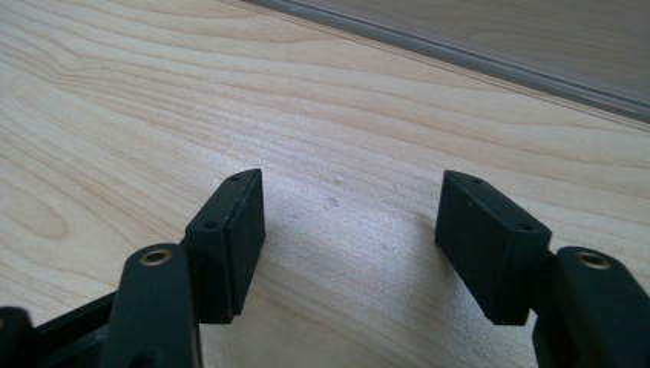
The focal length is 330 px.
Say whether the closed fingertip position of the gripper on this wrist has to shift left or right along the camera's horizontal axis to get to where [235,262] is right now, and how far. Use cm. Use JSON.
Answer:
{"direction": "left", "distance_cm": 2.7}

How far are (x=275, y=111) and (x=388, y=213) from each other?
0.062 metres

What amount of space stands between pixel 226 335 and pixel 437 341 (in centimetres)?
6.1

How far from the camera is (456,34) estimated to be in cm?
15.8

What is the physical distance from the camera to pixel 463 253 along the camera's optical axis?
8.2cm

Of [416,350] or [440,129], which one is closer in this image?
[416,350]

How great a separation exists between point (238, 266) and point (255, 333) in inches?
1.39

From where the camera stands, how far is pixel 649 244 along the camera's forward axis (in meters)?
0.110

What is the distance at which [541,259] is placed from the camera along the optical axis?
6.7cm

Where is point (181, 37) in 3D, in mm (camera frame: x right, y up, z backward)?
(-68, 69, -157)

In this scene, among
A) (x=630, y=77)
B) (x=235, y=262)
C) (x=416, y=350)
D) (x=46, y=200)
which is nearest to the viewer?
(x=235, y=262)

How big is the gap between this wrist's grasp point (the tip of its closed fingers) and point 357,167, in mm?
17

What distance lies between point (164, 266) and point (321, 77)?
4.23 inches

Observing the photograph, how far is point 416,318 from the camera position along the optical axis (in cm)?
9.8

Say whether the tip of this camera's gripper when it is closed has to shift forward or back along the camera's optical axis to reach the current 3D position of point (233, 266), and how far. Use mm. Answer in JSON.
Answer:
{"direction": "back", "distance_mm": 43}

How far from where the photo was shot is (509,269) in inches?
2.67

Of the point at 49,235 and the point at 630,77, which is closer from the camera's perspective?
the point at 49,235

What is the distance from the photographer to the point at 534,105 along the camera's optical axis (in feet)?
0.452

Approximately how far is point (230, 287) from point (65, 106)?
0.123m

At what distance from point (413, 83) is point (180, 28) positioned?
0.114 metres

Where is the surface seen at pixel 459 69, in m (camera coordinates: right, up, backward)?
(0.060, 0.051, -0.147)

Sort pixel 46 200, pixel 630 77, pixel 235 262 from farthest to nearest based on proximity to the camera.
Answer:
pixel 630 77 → pixel 46 200 → pixel 235 262

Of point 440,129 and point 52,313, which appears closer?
point 52,313

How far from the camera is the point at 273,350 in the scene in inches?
3.70

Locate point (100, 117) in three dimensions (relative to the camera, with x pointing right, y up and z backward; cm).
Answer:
(-9.1, 2.7, -13.4)

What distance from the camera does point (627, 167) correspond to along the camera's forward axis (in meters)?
0.124

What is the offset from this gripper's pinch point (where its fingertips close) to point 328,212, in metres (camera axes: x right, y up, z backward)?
(-0.007, -0.003, -0.002)
